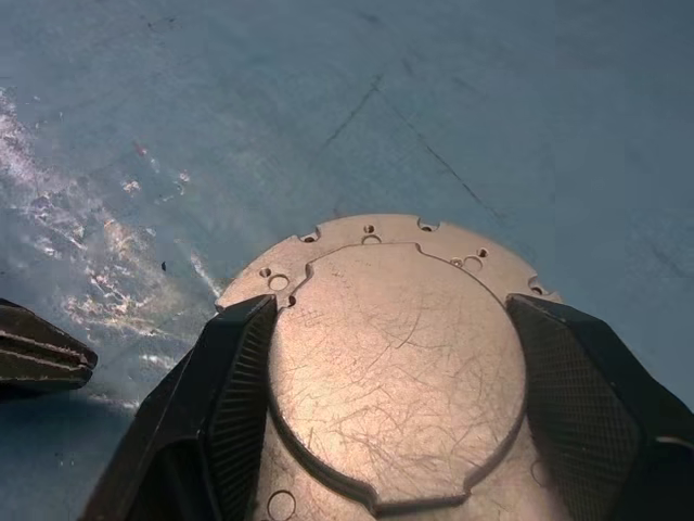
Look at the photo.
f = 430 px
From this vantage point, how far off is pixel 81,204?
Pixel 81,204 lies at roughly 16.2 centimeters from the camera.
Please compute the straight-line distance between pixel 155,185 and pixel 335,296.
Straight-line distance, pixel 155,185 to pixel 335,296: 10.7 centimeters.
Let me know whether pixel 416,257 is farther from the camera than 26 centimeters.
No
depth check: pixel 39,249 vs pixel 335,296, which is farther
Measured from the camera, the farther of pixel 39,249 and pixel 335,296 is pixel 39,249.
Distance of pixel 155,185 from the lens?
In this image, the depth of pixel 155,185 is roughly 17.0 centimeters.
